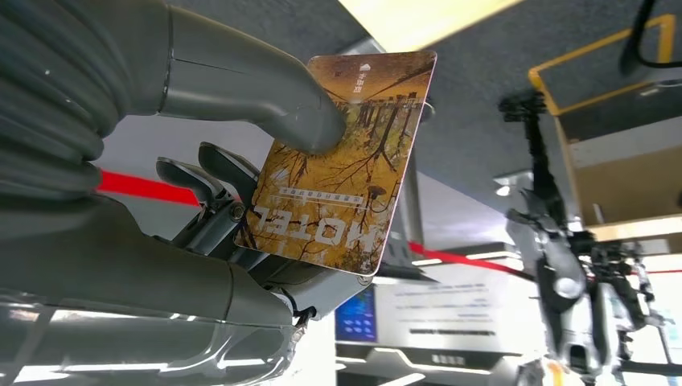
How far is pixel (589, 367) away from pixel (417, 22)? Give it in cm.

roughly 159.1 cm

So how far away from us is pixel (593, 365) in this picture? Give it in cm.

roughly 139.2 cm

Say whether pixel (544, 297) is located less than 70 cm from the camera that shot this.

nope

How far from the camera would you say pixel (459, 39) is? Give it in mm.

roughly 1650 mm

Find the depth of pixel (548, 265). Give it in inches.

roughly 63.0 in

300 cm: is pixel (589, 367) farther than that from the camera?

nope

